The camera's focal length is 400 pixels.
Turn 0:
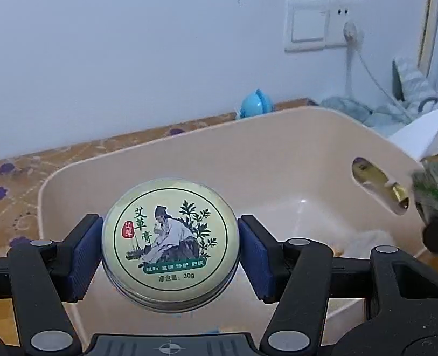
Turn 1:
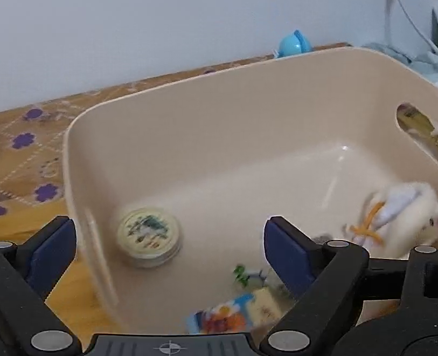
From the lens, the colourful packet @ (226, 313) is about 27.1 cm away.
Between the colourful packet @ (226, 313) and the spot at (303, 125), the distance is 20.3 cm.
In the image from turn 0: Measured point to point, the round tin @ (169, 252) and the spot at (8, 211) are 37.0 cm apart.
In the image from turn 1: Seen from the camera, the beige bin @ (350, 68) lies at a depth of 36.5 cm.
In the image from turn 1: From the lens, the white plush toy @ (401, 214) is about 29.6 cm away.
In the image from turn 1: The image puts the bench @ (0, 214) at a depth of 35.9 cm.
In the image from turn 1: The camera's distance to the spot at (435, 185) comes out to 33.2 cm.
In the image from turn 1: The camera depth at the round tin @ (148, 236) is 32.1 cm.
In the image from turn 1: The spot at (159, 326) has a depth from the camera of 28.5 cm.
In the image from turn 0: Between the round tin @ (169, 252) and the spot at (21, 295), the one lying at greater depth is the round tin @ (169, 252).
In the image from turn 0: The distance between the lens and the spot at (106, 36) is 48.8 cm.
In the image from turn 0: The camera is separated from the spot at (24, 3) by 41.4 cm.
